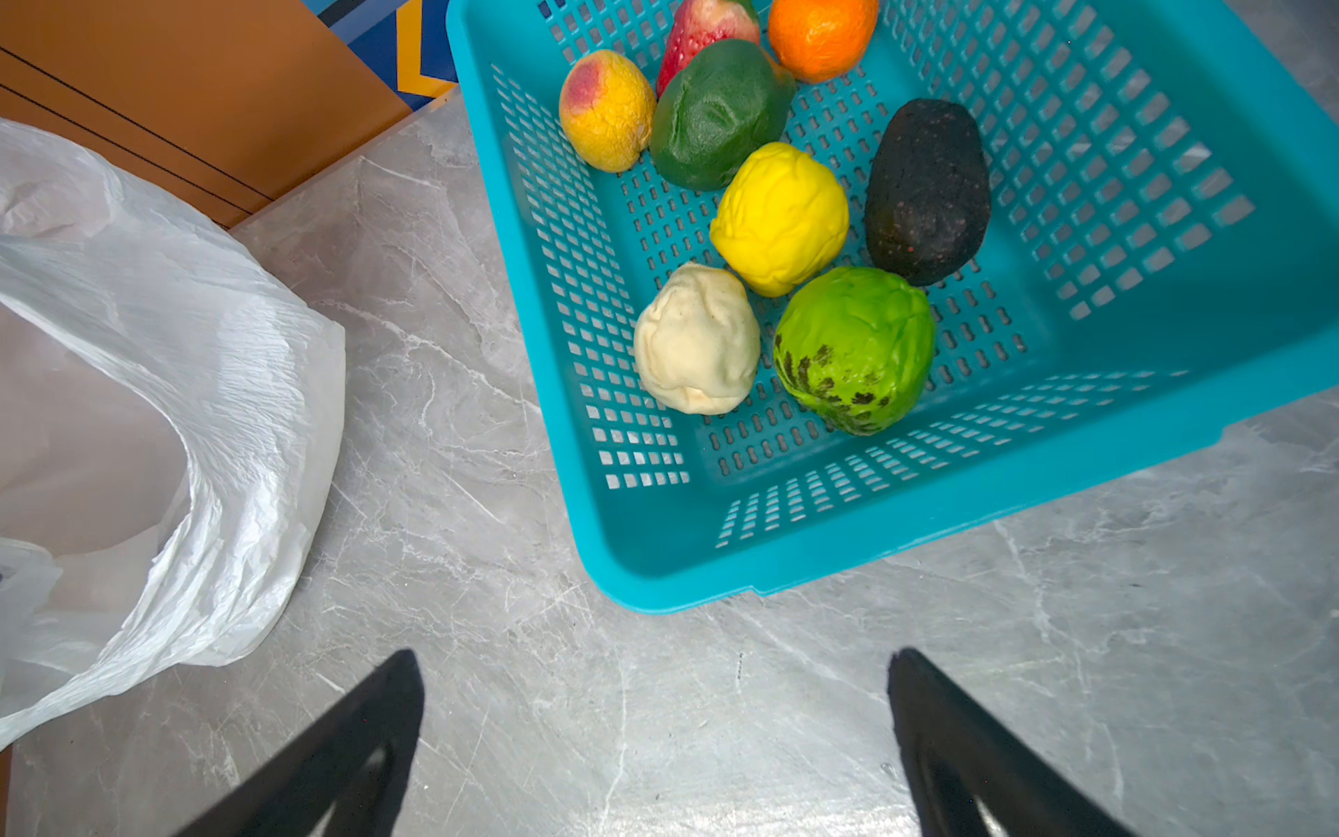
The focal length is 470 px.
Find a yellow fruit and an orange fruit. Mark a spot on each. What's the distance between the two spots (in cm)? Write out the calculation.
Yellow fruit: pixel (783, 222), depth ≈ 22.7 cm
Orange fruit: pixel (820, 33), depth ≈ 26.9 cm
Gap across the image ≈ 12.2 cm
Depth gap = 26.9 − 22.7 = 4.2 cm
Distance = √(gap across the image² + depth gap²) = √(12.2² + 4.2²) = 12.9 cm
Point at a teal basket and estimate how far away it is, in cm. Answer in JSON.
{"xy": [1137, 318], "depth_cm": 19.1}
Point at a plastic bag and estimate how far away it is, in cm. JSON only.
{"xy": [174, 370], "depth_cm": 28.0}
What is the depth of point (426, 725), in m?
0.322
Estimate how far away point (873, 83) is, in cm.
29.3
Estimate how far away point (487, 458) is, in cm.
34.4
